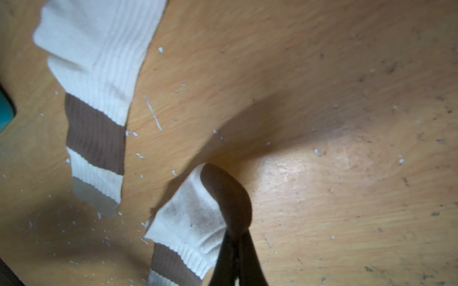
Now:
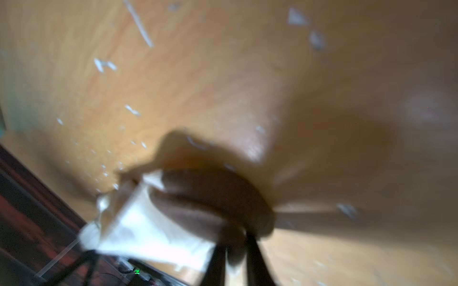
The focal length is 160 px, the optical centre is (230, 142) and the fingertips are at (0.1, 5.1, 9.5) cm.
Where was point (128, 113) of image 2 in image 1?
[136, 158]
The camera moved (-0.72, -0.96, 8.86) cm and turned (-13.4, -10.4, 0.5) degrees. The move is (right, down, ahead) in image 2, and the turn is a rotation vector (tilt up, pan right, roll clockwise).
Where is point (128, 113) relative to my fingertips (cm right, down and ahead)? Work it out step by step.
In image 1: (136, 158)
Lens distortion: small
Corrected for the turn = (136, 158) rotated by (13.4, 10.4, -0.5) degrees = (171, 121)
Disparity in x = 171 - 128 = 43 px
Pixels from centre = 171 - 230 = -59 px
Depth = (focal length × move right - pixels from centre × move ahead) / disparity = (160 × (-0.72) - (-59) × 8.86) / 43 = (-115.2 - (-522.74)) / 43 = 407.54 / 43 = 9.5 cm
Right of the camera = (x - centre x) × depth / focal length = (128 - 230) × 9.5 / 160 = -6.1 cm
Down from the camera = (y - centre y) × depth / focal length = (113 - 142) × 9.5 / 160 = -1.7 cm
Offset = (right, down, depth) - fingertips = (-6.1, -1.7, 9.5) - (0.1, 5.1, 9.5) = (-6.2, -6.8, 0.0) cm
Between the fingers? no
